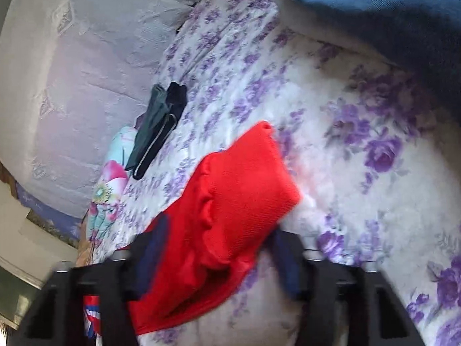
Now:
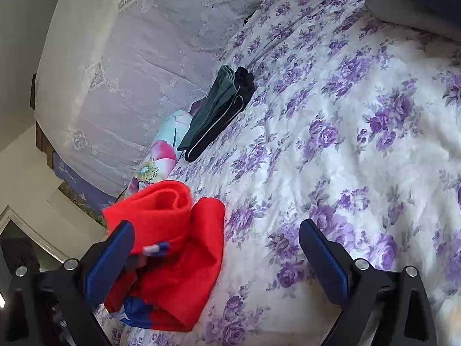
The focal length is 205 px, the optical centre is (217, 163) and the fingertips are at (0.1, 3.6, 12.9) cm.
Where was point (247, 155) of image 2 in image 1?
[174, 179]
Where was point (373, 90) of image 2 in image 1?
[265, 118]
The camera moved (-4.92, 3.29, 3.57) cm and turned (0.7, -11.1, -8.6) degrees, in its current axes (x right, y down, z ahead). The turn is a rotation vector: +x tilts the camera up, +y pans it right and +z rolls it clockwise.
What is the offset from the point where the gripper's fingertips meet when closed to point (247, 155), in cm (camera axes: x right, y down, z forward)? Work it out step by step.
Same point in image 1: (174, 179)
Lens distortion: small
Corrected for the turn = (174, 179) rotated by (-0.7, 11.1, 8.6) degrees = (212, 178)
Shift in x = 212 − 247 = -35 px
Pixels from centre = 212 − 217 = -5 px
Depth = (focal length × move right − pixels from centre × move ahead) / shift = (205 × (-4.92) − (-5) × 3.57) / (-35) = (-1008.6 − (-17.85)) / (-35) = -990.75 / (-35) = 28.3 cm
Right of the camera = (x − centre x) × depth / focal length = (247 − 217) × 28.3 / 205 = 4.1 cm
Down from the camera = (y − centre y) × depth / focal length = (155 − 163) × 28.3 / 205 = -1.1 cm
Offset = (right, down, depth) − fingertips = (4.1, -1.1, 28.3) − (0.1, 3.6, 12.9) = (4.0, -4.7, 15.4) cm
Between the fingers? no
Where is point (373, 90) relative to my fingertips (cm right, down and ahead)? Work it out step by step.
Same point in image 1: (265, 118)
Lens distortion: too large to triangulate
Depth by eye ≈ 12.3 cm
Right of the camera ≈ 12.7 cm
Down from the camera ≈ -6.0 cm
Offset = (right, down, depth) − fingertips = (12.7, -6.0, 12.3) − (0.1, 3.6, 12.9) = (12.6, -9.6, -0.6) cm
Between the fingers? no
